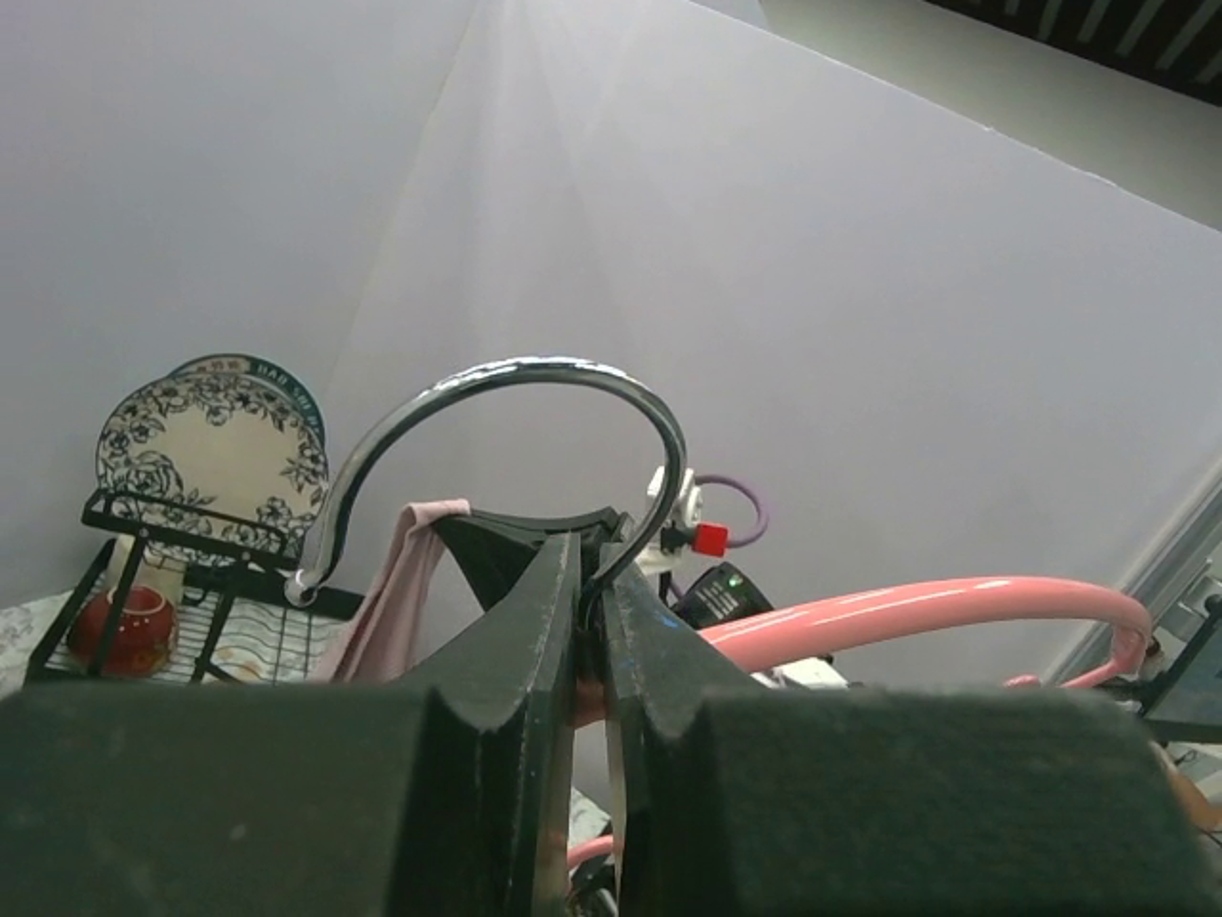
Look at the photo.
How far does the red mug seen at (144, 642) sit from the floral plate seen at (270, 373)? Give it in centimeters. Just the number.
33.4
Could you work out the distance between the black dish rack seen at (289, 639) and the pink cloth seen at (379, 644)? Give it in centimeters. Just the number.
60.8
